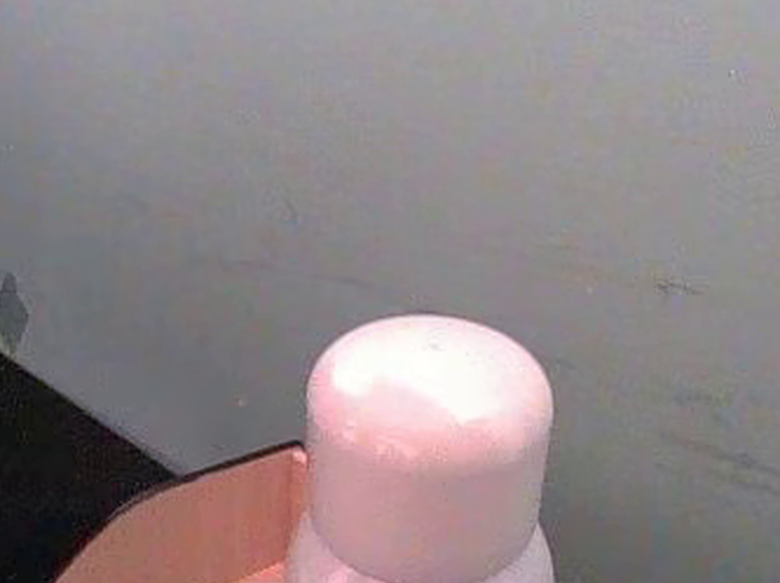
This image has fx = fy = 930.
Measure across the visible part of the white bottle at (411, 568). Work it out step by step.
Real span: about 3.8 cm
Edge pixels: (286, 568), (551, 568)
Span in the image = 551 - 286 = 265 px
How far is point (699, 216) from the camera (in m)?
0.343
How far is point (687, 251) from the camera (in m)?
0.350
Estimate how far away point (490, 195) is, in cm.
41.2
